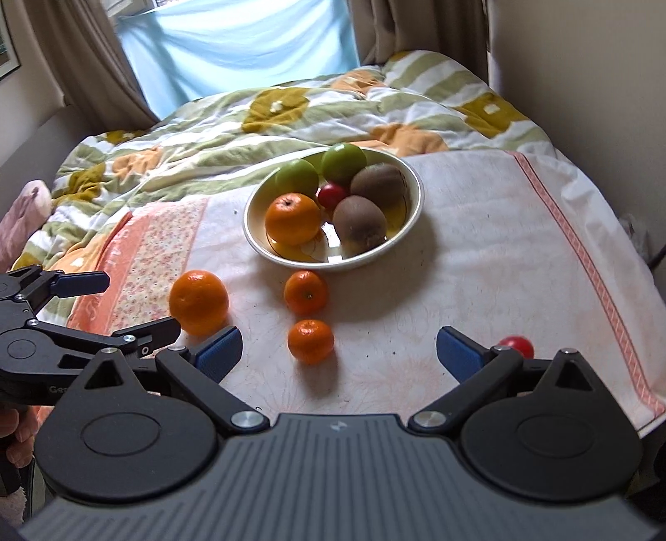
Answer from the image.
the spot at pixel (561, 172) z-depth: 32.4 centimetres
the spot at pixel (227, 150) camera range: 85.6 centimetres
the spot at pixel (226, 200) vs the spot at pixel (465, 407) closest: the spot at pixel (465, 407)
